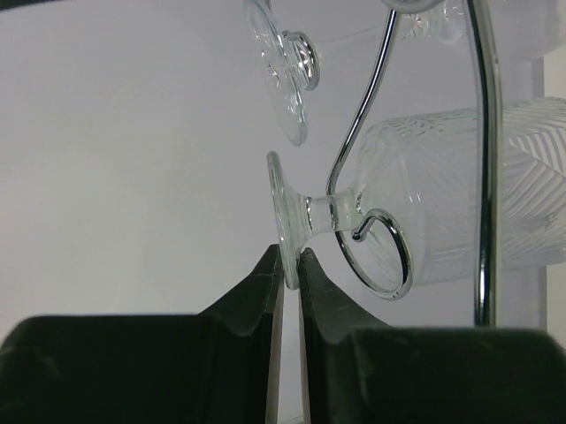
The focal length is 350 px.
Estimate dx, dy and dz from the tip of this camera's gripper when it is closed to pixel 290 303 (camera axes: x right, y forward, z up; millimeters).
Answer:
(4, 392, -123)

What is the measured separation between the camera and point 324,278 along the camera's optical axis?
0.346 feet

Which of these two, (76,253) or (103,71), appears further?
(76,253)

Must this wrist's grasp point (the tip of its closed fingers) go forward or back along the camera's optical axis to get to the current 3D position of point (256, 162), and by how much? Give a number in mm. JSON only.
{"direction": "forward", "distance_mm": 309}

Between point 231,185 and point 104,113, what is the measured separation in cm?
17.5

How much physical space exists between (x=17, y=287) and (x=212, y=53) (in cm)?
40.8

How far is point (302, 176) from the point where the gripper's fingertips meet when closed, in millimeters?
330

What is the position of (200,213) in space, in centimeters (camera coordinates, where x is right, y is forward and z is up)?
(-11.9, 47.1, -0.1)

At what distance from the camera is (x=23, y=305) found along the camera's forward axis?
1.557 ft

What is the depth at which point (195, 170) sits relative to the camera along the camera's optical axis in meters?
0.45

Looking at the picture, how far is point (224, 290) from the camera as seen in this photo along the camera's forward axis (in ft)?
1.69

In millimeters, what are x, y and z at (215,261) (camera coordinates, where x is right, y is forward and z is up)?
(-104, 499, -71)

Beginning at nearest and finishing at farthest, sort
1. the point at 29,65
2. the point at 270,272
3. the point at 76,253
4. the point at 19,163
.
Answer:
1. the point at 270,272
2. the point at 29,65
3. the point at 19,163
4. the point at 76,253

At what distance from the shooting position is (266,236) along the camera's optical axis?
49.5 cm

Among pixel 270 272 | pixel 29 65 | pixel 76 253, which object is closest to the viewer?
pixel 270 272

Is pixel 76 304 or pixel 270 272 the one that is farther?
pixel 76 304

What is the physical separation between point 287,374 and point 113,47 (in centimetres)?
54.4

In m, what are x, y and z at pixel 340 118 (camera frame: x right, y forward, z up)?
(0.069, 0.452, 0.123)

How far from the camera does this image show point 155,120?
425mm

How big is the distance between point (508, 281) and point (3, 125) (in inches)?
29.81

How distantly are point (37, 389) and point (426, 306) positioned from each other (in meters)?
0.61

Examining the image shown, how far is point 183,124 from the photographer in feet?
1.41

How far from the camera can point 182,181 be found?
454 millimetres

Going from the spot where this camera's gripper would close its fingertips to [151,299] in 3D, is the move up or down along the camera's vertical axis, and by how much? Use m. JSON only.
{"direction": "down", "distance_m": 0.108}

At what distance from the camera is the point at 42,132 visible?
412 millimetres

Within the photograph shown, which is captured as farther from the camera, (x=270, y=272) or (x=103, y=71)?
(x=103, y=71)

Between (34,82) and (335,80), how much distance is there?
35.5cm
